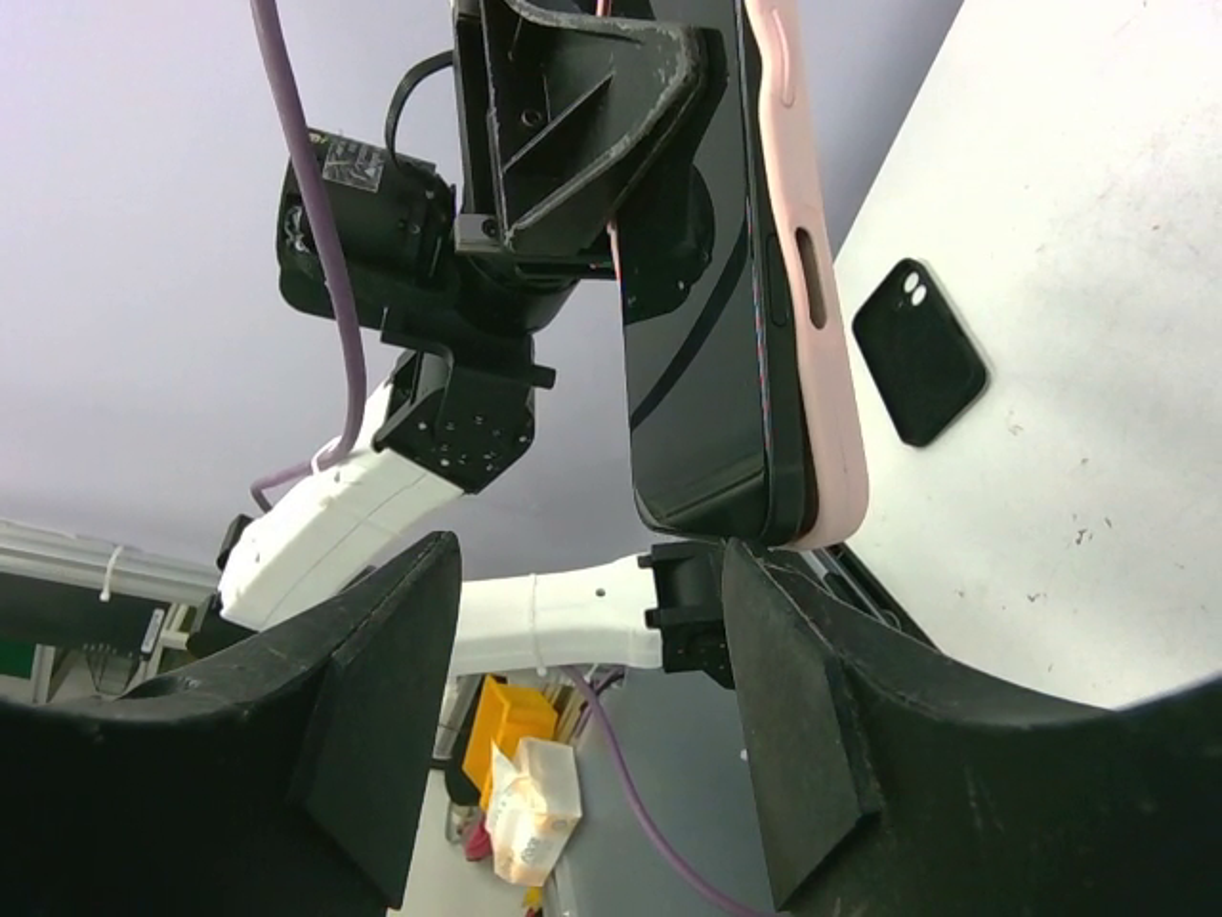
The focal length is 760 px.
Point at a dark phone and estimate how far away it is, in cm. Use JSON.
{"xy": [927, 367], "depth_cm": 53.7}
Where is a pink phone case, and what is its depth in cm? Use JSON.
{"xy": [787, 125], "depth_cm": 13.8}
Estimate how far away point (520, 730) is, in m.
0.962
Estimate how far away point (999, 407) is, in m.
0.474
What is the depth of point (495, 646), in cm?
49.5
